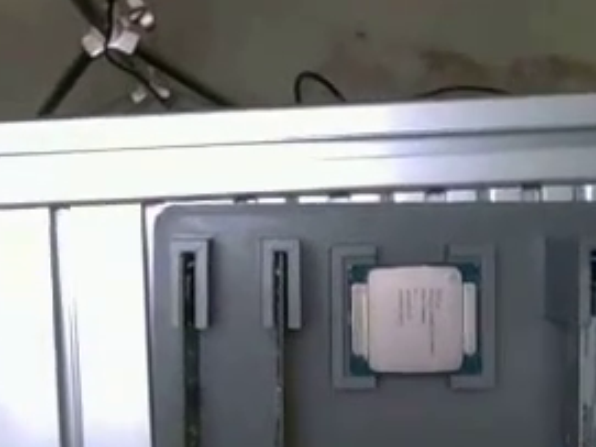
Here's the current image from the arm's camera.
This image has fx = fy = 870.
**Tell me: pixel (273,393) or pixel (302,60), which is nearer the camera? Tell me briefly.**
Pixel (273,393), it seems.

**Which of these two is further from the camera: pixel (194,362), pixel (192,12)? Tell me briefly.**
The farther one is pixel (192,12).

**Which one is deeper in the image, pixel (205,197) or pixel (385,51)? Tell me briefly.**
I'd go with pixel (385,51).

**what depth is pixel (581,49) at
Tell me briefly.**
It's 1.26 m away.

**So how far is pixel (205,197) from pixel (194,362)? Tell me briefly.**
It comes to 0.07 m.

